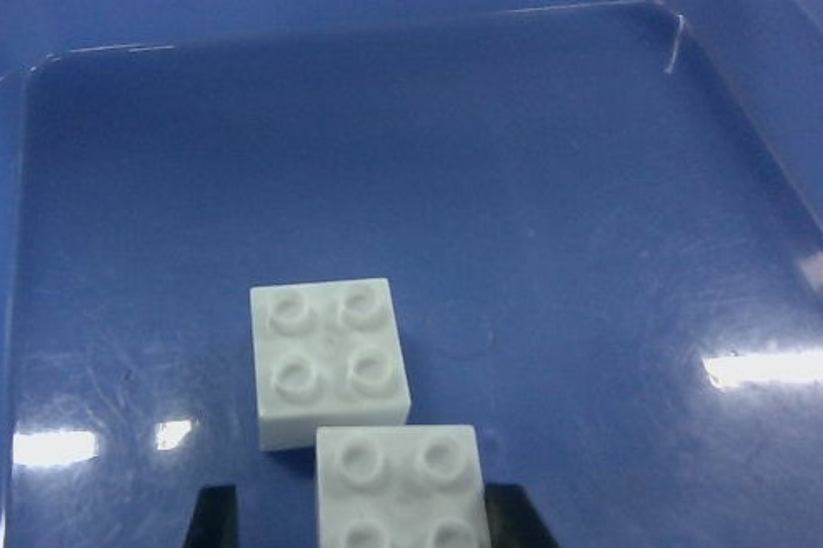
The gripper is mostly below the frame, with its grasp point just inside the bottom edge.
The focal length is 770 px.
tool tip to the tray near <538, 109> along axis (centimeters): 8
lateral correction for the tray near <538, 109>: right
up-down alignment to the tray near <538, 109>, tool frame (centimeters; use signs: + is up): 9
